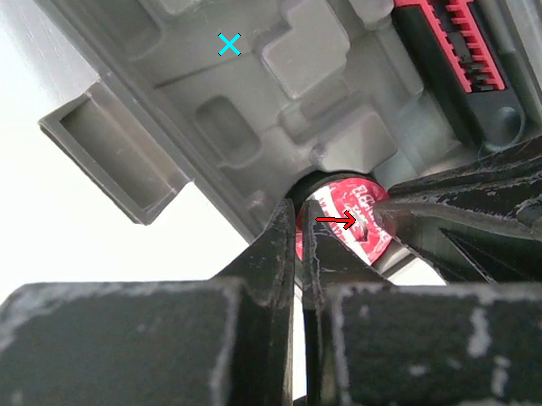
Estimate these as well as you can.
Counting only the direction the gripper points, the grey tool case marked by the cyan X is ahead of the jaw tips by 3.1 centimetres.
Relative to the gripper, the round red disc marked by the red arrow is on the right.
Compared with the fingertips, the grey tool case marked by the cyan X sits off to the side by 2.2 centimetres left.
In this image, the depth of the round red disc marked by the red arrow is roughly 14.8 centimetres.
